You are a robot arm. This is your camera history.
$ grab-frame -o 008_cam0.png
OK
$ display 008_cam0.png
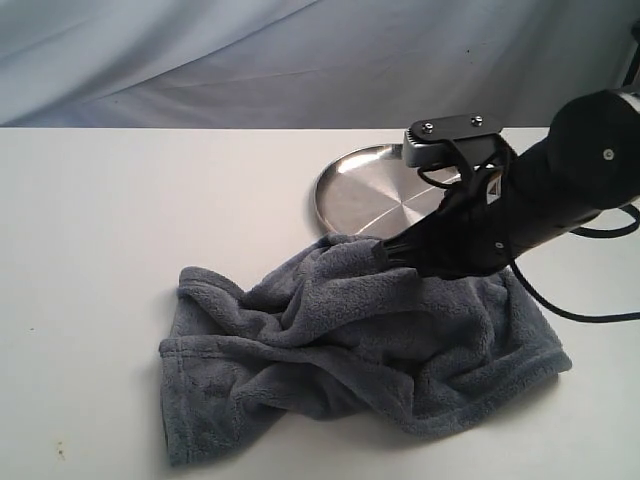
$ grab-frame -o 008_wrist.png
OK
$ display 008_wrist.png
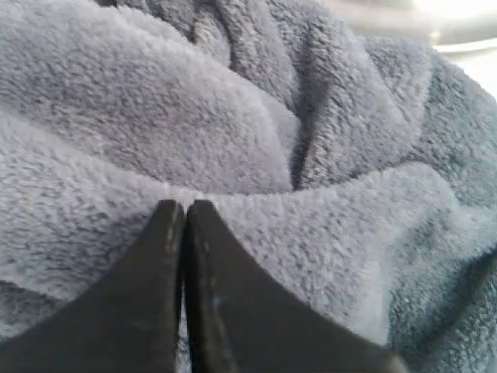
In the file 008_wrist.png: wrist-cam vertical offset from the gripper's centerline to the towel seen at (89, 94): 1.1 in up.
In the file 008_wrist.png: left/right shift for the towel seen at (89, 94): 1.1 in left.
